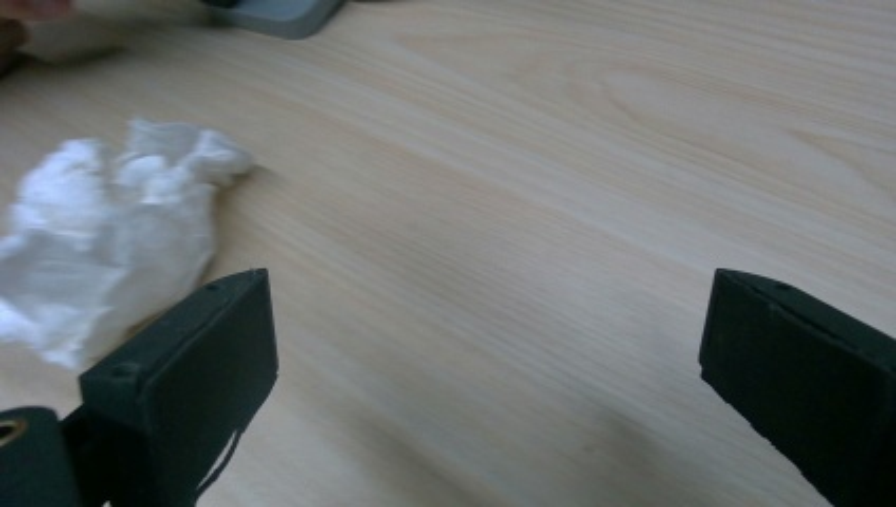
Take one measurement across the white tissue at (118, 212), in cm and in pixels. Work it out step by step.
True size ≈ 7.5 cm
Endpoints: (53, 361), (157, 125)
Apparent size = √((157 − 53)² + (361 − 125)²) = 258 px
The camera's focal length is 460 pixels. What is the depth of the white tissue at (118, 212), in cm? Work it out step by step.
Depth = focal length × true size ÷ apparent size = 460 × 7.5 ÷ 258 = 13.4 cm
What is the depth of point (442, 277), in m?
0.141
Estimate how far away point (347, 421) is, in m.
0.122
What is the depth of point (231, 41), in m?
0.214
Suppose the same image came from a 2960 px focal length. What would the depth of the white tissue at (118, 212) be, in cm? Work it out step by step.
Depth = focal length × true size ÷ apparent size = 2960 × 7.5 ÷ 258 = 86.0 cm
